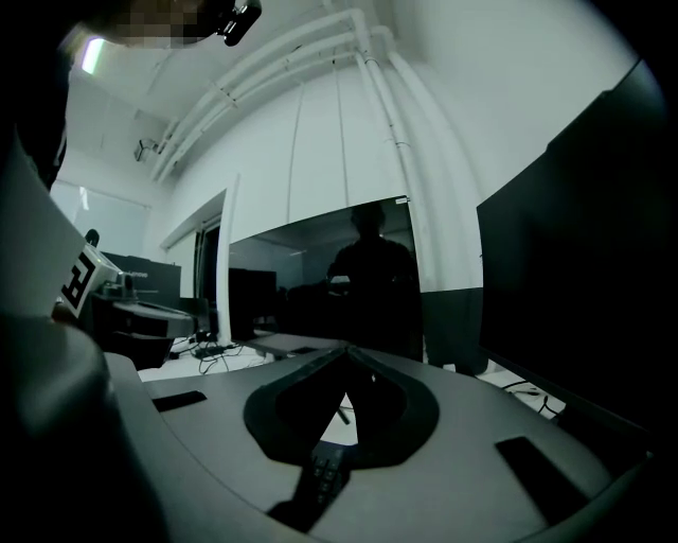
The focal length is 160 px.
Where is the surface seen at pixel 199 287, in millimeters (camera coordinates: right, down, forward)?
(-1420, 172, 1240)

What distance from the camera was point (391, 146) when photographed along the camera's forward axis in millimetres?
469

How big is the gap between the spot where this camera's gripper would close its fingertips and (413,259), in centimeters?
23.7

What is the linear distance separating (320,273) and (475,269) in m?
0.43

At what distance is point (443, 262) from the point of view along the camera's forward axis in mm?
434

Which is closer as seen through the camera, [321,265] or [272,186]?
[321,265]

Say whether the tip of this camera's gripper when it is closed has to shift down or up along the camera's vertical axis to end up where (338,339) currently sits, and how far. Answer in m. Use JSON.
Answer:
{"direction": "down", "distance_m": 0.098}

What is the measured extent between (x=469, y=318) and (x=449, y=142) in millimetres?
592

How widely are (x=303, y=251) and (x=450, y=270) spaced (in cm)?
42.1

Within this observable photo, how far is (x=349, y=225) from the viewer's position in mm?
341

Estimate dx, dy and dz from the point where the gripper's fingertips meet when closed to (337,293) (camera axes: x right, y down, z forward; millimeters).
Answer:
(-9, -4, 233)

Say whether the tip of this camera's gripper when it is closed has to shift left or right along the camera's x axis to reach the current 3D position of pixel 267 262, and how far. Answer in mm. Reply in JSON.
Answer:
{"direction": "left", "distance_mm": 214}

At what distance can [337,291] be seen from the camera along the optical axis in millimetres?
340

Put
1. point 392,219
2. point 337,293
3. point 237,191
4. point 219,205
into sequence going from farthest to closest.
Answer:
point 219,205 > point 237,191 > point 337,293 > point 392,219

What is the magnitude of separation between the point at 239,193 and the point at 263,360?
97.9 cm

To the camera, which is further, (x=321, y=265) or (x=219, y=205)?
(x=219, y=205)

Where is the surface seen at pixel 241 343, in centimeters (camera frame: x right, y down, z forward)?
(-35.4, 24.8, 46.0)

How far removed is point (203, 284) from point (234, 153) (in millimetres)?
1233

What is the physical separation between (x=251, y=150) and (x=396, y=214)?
4.076 feet

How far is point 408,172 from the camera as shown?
46.6 cm

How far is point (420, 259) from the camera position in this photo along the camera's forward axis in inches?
17.53

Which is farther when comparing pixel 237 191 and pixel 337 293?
pixel 237 191

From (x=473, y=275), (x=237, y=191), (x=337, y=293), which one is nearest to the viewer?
(x=337, y=293)

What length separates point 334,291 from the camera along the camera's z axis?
1.124ft

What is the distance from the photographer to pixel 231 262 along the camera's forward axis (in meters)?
0.51

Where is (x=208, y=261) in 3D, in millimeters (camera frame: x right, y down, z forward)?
(-1337, -87, 1281)

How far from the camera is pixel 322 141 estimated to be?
696 millimetres
